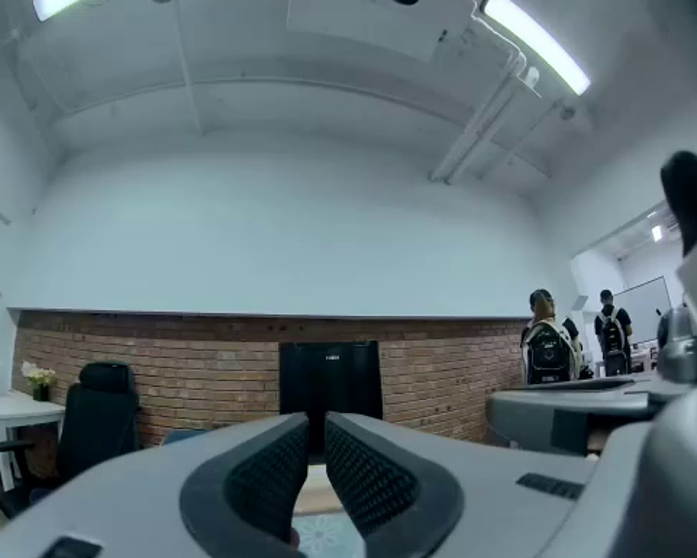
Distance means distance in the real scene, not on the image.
Question: Could you work out the distance between pixel (x=347, y=284) and pixel (x=322, y=168)? Answer in a sentence.
Answer: The segment joining pixel (x=347, y=284) and pixel (x=322, y=168) has a length of 3.3 ft.

Question: Estimate how far from the lens pixel (x=483, y=189) is. Answer in a sentence.
Answer: The camera sees pixel (x=483, y=189) at a depth of 7.7 ft.

Question: Is the camera more than 3 ft away from pixel (x=399, y=339)? Write 1 for yes and 0 for no.
Answer: 1

Question: Which of pixel (x=322, y=168) and pixel (x=347, y=284) is at the front, depth-wise? Answer in a sentence.
Answer: Looking at pixel (x=322, y=168) and pixel (x=347, y=284), what sits nearer the lens is pixel (x=347, y=284).

Question: In this picture, how far from the camera is pixel (x=296, y=393)? Answer in a sentence.
Answer: The camera sees pixel (x=296, y=393) at a depth of 2.4 ft.

Question: Pixel (x=236, y=106) vs pixel (x=499, y=193), which is nearer the lens? Answer in a sentence.
Answer: Between pixel (x=236, y=106) and pixel (x=499, y=193), the one closer to the camera is pixel (x=236, y=106).

